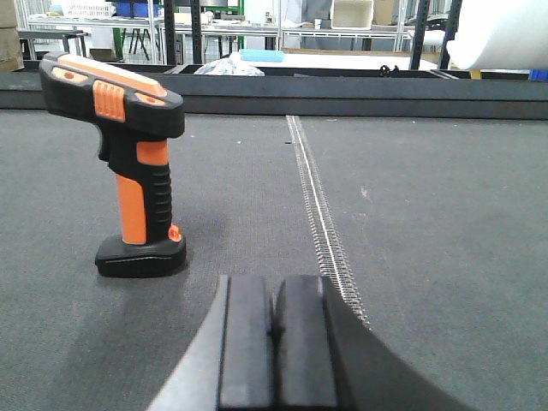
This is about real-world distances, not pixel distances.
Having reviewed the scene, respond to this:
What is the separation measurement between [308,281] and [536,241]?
0.445 metres

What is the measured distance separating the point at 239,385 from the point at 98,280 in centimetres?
34.0

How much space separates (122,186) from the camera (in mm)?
365

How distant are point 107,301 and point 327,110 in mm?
703

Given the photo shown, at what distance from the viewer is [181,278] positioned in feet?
1.264

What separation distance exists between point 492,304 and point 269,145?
46.7 centimetres

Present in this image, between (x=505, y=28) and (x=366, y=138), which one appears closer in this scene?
(x=366, y=138)

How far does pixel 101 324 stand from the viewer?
0.329 m

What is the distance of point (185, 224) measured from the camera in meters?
0.481

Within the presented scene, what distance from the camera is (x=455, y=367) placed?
29.9cm

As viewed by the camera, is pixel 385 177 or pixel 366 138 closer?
pixel 385 177

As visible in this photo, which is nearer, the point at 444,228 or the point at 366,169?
the point at 444,228

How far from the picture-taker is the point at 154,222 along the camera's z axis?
380mm

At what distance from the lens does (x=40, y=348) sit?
0.306 metres

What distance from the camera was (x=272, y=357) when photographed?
85 millimetres

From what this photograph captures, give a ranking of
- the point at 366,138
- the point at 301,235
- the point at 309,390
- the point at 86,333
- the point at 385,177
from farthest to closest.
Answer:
the point at 366,138 → the point at 385,177 → the point at 301,235 → the point at 86,333 → the point at 309,390

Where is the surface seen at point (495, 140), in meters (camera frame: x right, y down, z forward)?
(0.410, -0.100, 0.799)

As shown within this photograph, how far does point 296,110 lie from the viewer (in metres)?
0.949

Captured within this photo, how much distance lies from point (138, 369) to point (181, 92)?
0.734m

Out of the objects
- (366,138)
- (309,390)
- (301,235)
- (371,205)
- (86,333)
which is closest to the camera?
(309,390)

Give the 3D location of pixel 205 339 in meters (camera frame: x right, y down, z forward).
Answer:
(-0.015, 0.030, 0.090)

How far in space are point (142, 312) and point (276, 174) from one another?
329mm

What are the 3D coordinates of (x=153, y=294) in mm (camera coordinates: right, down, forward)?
(-103, 85, 365)
